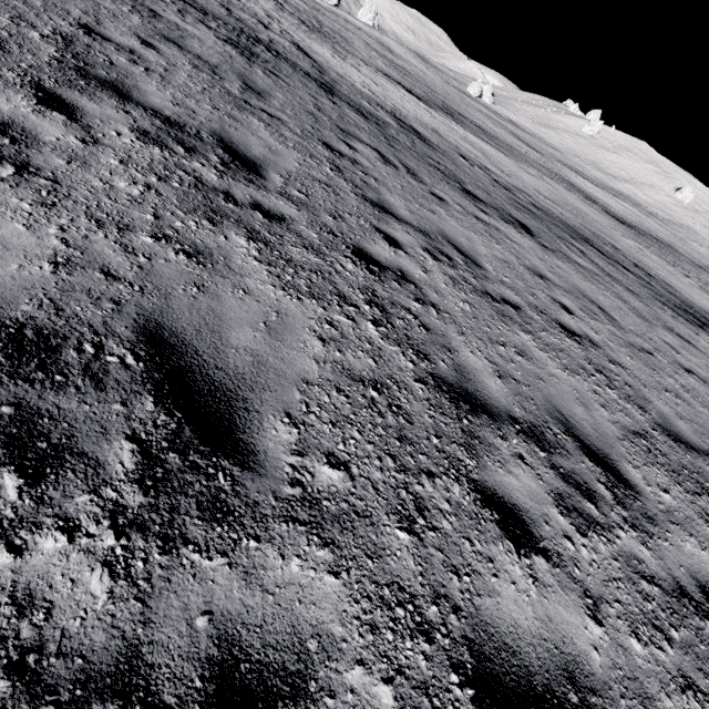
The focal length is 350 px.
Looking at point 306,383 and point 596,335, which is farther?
point 596,335

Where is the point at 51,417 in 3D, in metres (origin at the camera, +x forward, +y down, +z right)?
(1.72, 0.30, -1.47)

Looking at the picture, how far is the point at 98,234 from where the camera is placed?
2678 millimetres

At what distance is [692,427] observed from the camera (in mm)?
5805

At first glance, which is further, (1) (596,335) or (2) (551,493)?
(1) (596,335)

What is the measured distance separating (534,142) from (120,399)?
69375 millimetres

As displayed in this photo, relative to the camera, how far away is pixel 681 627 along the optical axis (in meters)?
2.74

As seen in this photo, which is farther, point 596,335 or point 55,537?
point 596,335

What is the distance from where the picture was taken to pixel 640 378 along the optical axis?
248 inches

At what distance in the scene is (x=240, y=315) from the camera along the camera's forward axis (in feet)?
9.21

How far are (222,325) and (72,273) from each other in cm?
98

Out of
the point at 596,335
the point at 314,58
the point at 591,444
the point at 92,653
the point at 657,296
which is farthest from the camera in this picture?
the point at 314,58

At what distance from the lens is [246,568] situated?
65.9 inches

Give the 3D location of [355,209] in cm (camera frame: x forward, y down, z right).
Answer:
(557, -227, 1)

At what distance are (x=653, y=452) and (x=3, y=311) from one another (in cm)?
650

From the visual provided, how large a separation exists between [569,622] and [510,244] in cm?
811

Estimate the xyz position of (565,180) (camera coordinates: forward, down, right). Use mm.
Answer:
(35438, -17442, 21096)

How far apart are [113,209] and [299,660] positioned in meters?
3.39

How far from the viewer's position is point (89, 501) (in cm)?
157

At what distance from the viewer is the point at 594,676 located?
2.13 m

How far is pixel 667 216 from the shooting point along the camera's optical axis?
57.5 m

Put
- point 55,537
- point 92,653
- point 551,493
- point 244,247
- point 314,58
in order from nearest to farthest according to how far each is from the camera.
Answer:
point 92,653 < point 55,537 < point 551,493 < point 244,247 < point 314,58

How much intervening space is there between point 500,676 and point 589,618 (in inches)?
38.4
